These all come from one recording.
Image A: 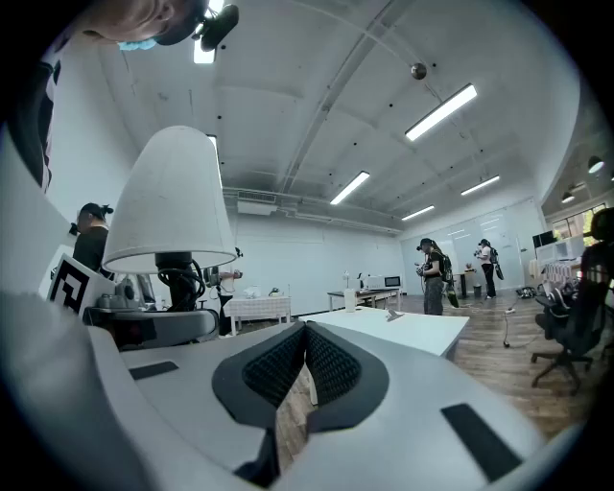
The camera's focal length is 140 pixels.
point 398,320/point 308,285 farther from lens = Point 308,285.
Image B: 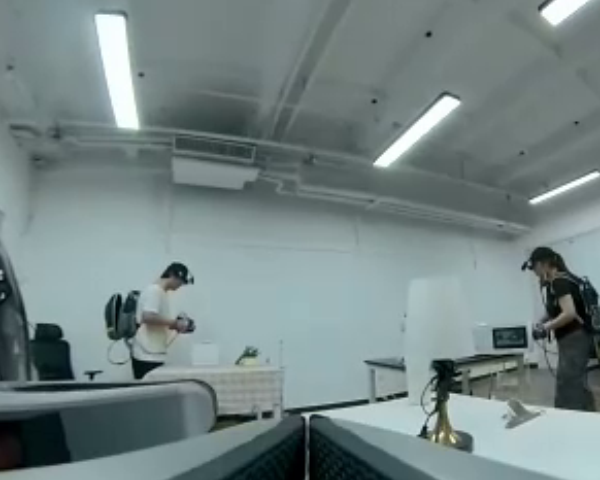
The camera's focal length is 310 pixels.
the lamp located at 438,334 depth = 0.55 m.
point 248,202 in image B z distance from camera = 3.81 m.
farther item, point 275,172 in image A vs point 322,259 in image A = Point 322,259 in image A.
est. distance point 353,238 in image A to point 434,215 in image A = 3.23 m.
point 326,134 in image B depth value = 3.92 m.
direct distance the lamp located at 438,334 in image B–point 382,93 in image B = 3.30 m.
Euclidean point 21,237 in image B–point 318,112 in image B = 3.68 m.
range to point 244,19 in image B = 2.19 m.
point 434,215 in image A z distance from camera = 4.24 m.
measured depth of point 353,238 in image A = 4.70 m.
